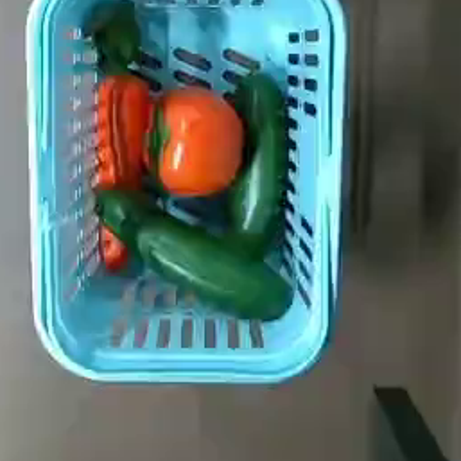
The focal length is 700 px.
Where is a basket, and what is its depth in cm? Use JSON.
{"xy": [219, 17], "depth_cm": 57.3}
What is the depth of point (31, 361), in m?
0.621
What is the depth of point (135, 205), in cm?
53.8
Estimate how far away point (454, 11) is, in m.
0.572
